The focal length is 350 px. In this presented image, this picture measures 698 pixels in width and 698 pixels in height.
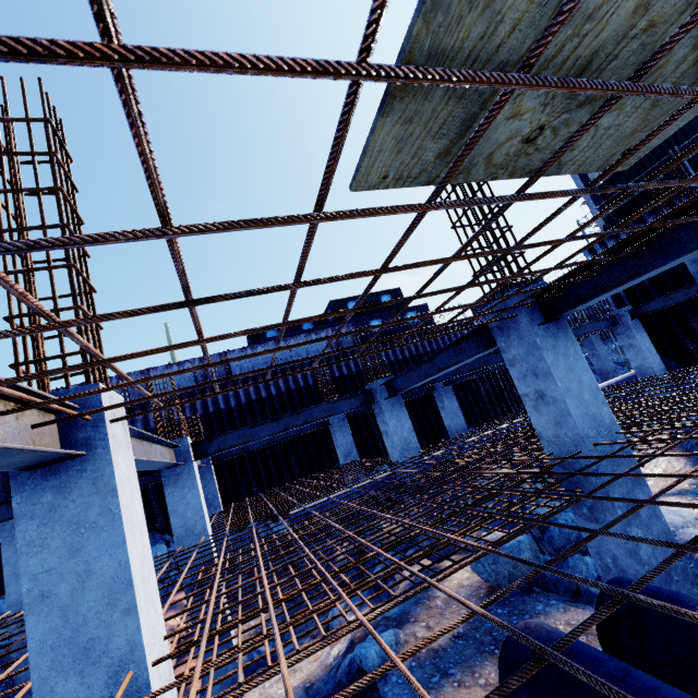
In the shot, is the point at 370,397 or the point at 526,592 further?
the point at 370,397

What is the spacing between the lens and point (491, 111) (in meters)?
0.99

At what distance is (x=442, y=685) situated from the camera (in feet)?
14.6

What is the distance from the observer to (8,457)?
1.88 m

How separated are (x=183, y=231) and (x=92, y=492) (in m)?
2.48

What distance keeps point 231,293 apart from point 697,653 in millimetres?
3463

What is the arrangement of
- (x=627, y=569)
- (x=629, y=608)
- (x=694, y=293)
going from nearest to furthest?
1. (x=629, y=608)
2. (x=627, y=569)
3. (x=694, y=293)

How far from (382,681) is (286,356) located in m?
17.2

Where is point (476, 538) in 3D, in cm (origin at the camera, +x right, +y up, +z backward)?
(138, -205, -378)

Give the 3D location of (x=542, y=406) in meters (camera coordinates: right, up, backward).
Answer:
(2.39, -0.71, -4.30)

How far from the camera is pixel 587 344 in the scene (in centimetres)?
1894

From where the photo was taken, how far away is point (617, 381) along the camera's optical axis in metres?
14.2

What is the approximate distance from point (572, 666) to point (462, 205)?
168 cm

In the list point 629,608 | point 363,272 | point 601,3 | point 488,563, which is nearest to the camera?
point 601,3

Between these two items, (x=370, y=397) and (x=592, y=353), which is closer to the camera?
(x=370, y=397)

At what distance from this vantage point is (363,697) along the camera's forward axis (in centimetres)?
466

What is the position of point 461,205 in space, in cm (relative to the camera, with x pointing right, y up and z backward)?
(43, 55, -133)

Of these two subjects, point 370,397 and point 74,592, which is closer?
point 74,592

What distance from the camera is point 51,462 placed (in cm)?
242

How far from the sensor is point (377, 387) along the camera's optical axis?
8.84 m

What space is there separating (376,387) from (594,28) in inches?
317

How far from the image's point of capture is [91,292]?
3404 mm

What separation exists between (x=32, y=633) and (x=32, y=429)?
128 cm
